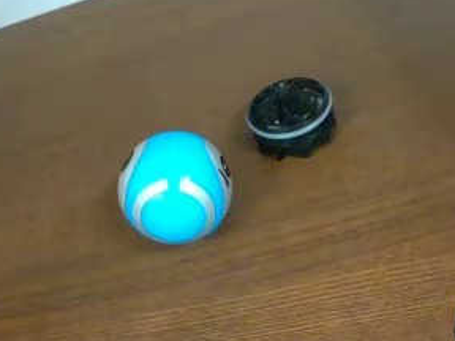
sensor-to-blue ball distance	9.8 in
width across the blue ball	2.3 in
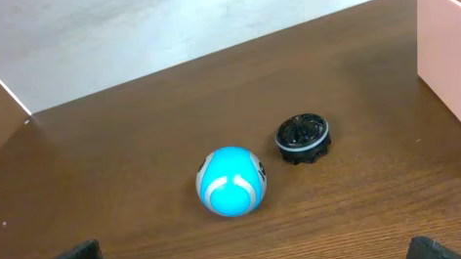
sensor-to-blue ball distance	9.9 in
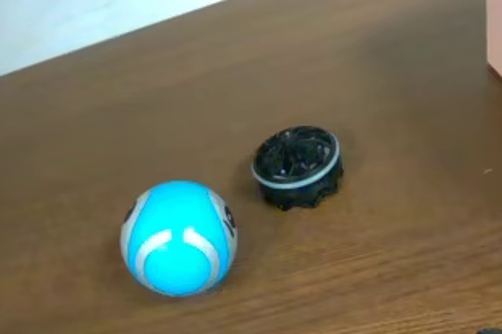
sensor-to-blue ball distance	9.9 in
